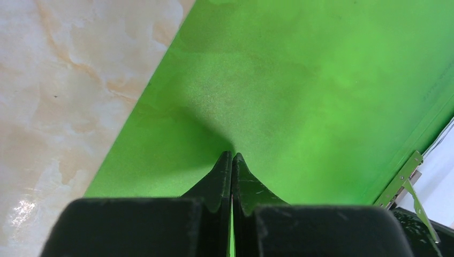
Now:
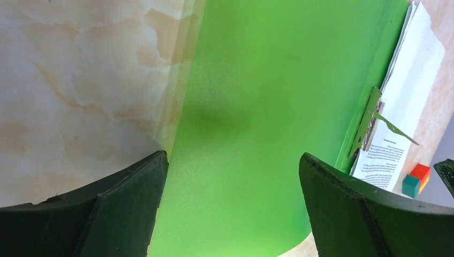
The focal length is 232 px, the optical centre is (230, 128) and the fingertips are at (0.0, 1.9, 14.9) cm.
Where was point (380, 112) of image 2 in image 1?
[412, 183]
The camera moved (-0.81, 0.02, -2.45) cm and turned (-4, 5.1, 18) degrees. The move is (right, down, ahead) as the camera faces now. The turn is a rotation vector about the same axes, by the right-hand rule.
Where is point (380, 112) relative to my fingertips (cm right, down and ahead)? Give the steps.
Same point in image 1: (412, 183)
Lens distortion: small
Without the rotation = (412, 183) rotated by (4, -5.1, -18) degrees = (385, 112)
Shift in x = 385 − 380 = 5 px, too small to triangulate
Estimated depth ≈ 30.4 cm
Right of the camera = (x − centre x) × depth / focal length = (380 − 230) × 30.4 / 232 = 19.7 cm
Down from the camera = (y − centre y) × depth / focal length = (112 − 128) × 30.4 / 232 = -2.1 cm
From the fingertips = (right, down, depth) − fingertips = (19.7, -2.1, 30.4) − (0.0, 1.9, 14.9) = (19.7, -4.0, 15.5) cm
Would the fingertips close on that exact spot? no
